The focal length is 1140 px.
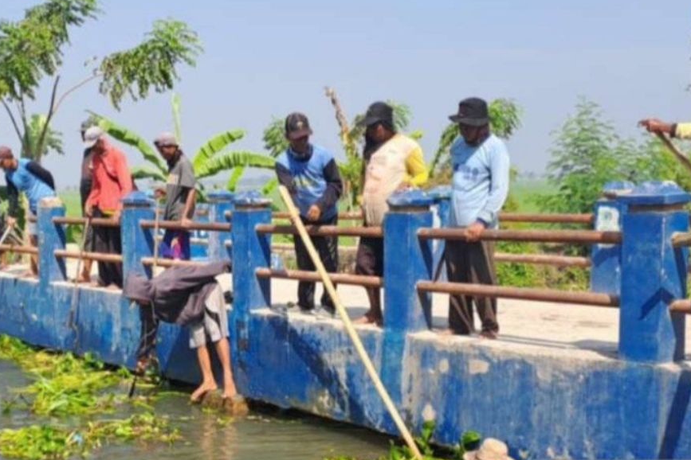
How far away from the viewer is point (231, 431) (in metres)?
9.44

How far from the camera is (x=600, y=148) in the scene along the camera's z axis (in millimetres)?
24397

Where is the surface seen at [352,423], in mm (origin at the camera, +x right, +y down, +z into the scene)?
(58, 1552, 9092)

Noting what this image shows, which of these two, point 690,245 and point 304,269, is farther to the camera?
point 304,269

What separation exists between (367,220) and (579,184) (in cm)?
1585

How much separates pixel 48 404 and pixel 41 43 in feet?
43.5

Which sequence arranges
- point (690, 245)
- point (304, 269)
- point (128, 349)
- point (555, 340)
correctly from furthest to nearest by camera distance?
point (128, 349) > point (304, 269) > point (555, 340) > point (690, 245)

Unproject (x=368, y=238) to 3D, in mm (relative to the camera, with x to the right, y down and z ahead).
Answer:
(182, 66, 8951)

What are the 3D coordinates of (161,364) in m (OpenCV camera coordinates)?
(-1.85, 1.35, 11.47)

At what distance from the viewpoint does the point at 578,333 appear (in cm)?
839

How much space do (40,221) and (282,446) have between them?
6.18 m

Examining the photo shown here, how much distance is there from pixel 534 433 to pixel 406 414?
128 centimetres

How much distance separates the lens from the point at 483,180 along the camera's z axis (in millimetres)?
8050

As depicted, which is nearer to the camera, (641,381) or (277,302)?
(641,381)

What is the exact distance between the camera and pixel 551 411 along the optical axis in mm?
7087

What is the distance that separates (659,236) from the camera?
6.42 metres

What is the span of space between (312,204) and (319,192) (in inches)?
4.6

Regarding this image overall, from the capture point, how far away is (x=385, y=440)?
8.80 m

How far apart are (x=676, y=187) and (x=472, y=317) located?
7.16 feet

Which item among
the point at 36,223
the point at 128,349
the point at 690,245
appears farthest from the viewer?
the point at 36,223

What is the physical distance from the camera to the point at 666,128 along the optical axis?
290 inches

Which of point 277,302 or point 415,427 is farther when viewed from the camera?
point 277,302

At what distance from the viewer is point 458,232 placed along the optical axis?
7.80m
